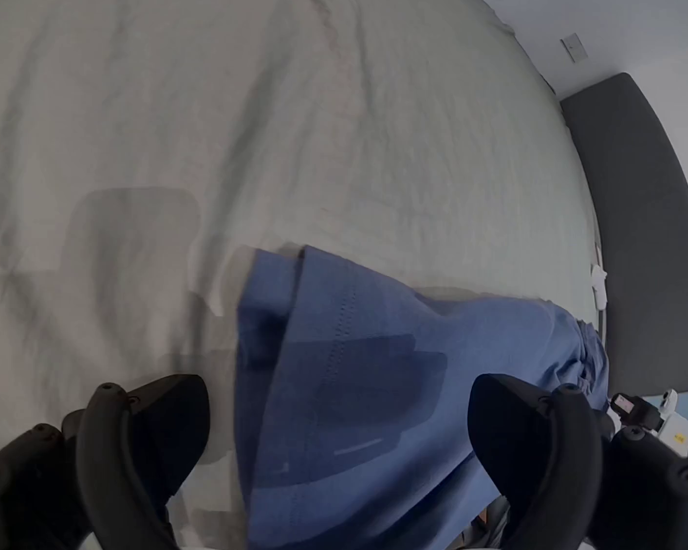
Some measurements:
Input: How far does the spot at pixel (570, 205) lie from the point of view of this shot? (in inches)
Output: Depth: 18.8 in.
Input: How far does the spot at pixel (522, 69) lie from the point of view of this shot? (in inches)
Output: Depth: 22.1 in.
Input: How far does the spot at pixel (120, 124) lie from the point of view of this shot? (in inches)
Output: Depth: 2.6 in.
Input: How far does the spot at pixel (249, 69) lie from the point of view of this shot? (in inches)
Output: Depth: 3.8 in.
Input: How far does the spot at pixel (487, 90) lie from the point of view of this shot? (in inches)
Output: Depth: 10.4 in.
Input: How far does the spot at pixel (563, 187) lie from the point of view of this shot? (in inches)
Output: Depth: 18.2 in.
